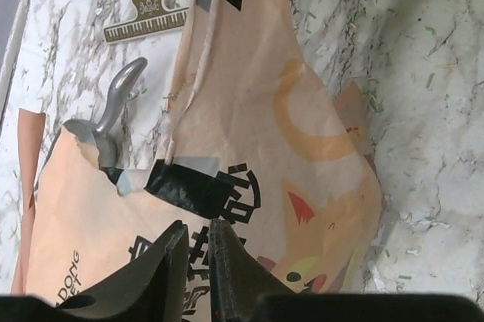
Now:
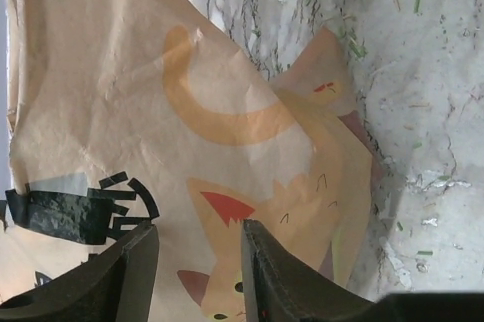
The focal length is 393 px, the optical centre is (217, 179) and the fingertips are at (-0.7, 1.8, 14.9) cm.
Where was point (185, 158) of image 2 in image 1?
[282, 162]
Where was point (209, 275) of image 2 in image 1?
[275, 263]
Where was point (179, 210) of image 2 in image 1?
[273, 204]
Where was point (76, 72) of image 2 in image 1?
[228, 76]
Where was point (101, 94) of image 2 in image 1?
[238, 98]
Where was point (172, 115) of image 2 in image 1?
[276, 126]
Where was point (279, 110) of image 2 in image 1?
[346, 139]
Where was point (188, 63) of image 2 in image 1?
[291, 88]
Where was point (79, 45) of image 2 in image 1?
[234, 55]
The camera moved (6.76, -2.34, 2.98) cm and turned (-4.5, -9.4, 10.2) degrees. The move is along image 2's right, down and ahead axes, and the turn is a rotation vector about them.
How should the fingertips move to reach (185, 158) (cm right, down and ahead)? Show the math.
Same point in image 1: (282, 162)
Lens distortion: small
Without the rotation = (282, 162) rotated by (4.5, 9.4, -10.2) degrees = (344, 112)
Disparity in x = 344 - 185 = 159 px
Pixels from centre = 344 - 217 = 127 px
Depth = (focal length * move right - pixels from centre * move ahead) / disparity = (393 * 6.76 - 127 * 2.98) / 159 = (2656.68 - 378.46) / 159 = 2278.22 / 159 = 14.3 cm
Right of the camera = (x - centre x) * depth / focal length = (185 - 217) * 14.3 / 393 = -1.2 cm
Down from the camera = (y - centre y) * depth / focal length = (158 - 179) * 14.3 / 393 = -0.8 cm
From the fingertips = (right, down, depth) - fingertips = (-1.2, -0.8, 14.3) - (-0.7, 1.8, 14.9) = (-0.5, -2.6, -0.6) cm
If I closed now, would that point be between the fingertips? no
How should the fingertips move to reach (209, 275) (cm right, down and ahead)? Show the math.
Same point in image 1: (275, 263)
Lens distortion: small
Without the rotation = (275, 263) rotated by (4.5, 9.4, -10.2) degrees = (354, 216)
Disparity in x = 354 - 209 = 145 px
Pixels from centre = 354 - 217 = 137 px
Depth = (focal length * move right - pixels from centre * move ahead) / disparity = (393 * 6.76 - 137 * 2.98) / 145 = (2656.68 - 408.26) / 145 = 2248.42 / 145 = 15.5 cm
Right of the camera = (x - centre x) * depth / focal length = (209 - 217) * 15.5 / 393 = -0.3 cm
Down from the camera = (y - centre y) * depth / focal length = (275 - 179) * 15.5 / 393 = 3.8 cm
From the fingertips = (right, down, depth) - fingertips = (-0.3, 3.8, 15.5) - (-0.7, 1.8, 14.9) = (0.4, 2.0, 0.6) cm
If I closed now, would that point be between the fingertips? maybe
